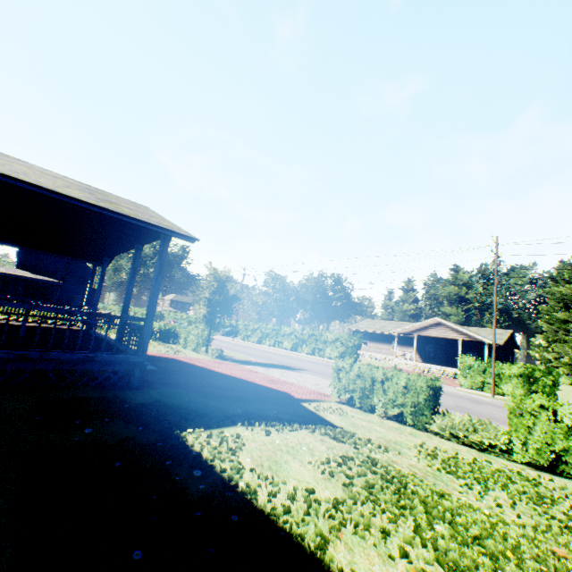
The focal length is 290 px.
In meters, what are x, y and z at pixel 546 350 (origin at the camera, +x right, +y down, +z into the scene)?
(55.00, 13.68, 60.38)

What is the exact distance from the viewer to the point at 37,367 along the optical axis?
6234mm

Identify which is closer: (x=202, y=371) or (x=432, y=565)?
(x=432, y=565)

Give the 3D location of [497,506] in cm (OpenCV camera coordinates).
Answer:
(355, 370, 480)

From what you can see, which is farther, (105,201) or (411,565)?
(105,201)

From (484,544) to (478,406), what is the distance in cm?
1652

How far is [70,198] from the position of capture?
244 inches

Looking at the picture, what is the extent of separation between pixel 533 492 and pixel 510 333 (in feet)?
134

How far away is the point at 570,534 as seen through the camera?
163 inches

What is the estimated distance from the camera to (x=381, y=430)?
8.80 meters

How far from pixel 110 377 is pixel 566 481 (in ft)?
40.0

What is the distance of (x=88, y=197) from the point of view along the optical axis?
7.30 m

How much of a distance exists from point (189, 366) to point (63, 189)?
9.08m

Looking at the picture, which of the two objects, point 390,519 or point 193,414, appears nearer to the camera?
point 390,519

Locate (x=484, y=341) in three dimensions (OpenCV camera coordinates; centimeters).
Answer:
(2142, 602, 3081)

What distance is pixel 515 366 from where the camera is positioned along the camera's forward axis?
21.1m

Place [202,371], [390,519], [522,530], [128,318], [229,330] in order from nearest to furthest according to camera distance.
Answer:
[390,519] < [522,530] < [128,318] < [202,371] < [229,330]

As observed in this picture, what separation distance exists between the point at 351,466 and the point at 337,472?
60 cm

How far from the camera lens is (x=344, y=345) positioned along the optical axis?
32.5m

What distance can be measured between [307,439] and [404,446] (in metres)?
3.39

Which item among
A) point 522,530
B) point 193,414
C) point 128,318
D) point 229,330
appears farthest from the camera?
point 229,330

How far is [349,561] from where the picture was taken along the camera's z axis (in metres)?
2.62

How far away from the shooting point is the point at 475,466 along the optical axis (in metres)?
6.83
